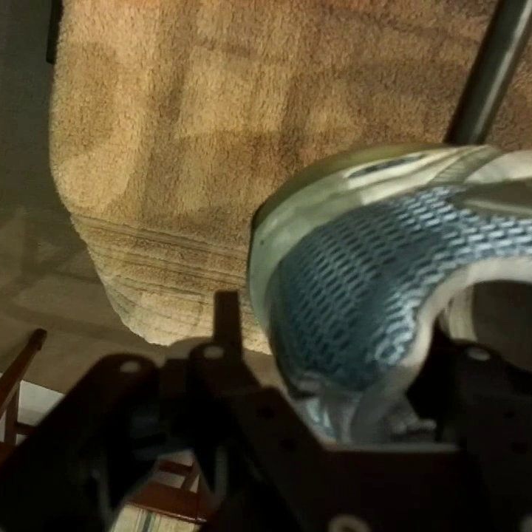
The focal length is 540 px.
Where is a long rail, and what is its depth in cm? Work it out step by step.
Position in the image: (495, 70)
Edge pixels: (474, 62), (511, 78)
Size in the image = √((511 - 474)² + (78 - 62)²) = 40 px
Actual size ≈ 1.3 cm
Distance = focal length × actual size / size in the image = 540 × 1.3 / 40 = 17.6 cm
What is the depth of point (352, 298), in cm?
13.5
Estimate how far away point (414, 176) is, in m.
0.15
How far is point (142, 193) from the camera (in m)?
0.36
